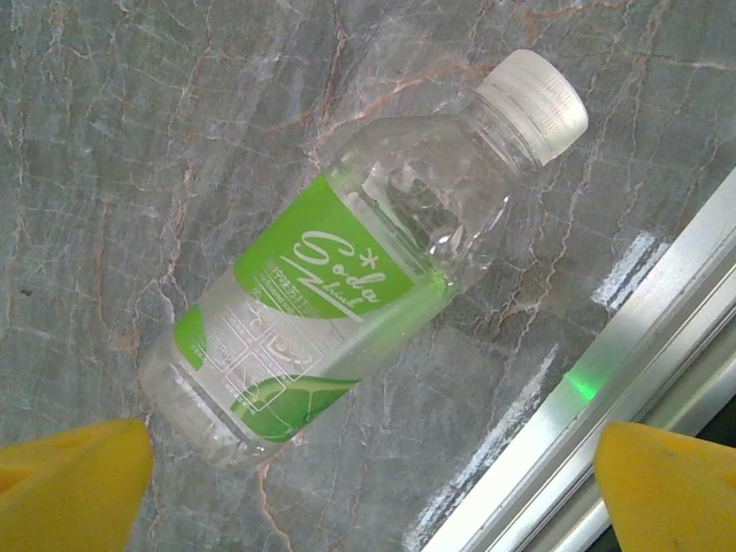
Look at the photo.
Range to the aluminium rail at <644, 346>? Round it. 0.17m
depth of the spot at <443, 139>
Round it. 0.12m
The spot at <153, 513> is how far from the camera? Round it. 0.23m
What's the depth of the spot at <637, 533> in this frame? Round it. 0.08m
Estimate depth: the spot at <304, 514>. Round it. 0.21m
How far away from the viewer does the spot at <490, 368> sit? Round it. 0.18m
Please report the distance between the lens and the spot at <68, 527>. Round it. 0.07m
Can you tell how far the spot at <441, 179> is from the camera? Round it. 0.12m
